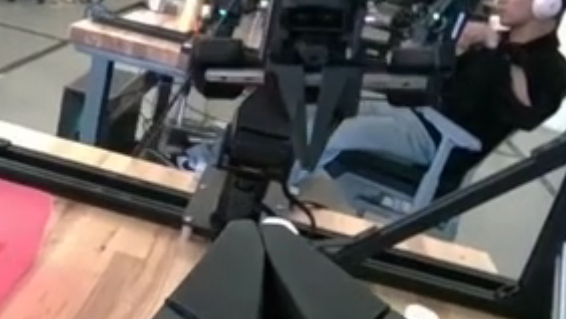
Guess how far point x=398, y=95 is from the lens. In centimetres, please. 53.3 centimetres.
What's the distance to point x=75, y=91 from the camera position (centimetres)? Roughly 230.5 centimetres from the viewpoint.
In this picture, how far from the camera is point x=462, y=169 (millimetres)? That's 2306 millimetres.
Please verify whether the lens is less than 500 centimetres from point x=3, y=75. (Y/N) Y
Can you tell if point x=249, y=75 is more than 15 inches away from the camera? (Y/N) Y
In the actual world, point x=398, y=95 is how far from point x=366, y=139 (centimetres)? 187.0 centimetres or so.
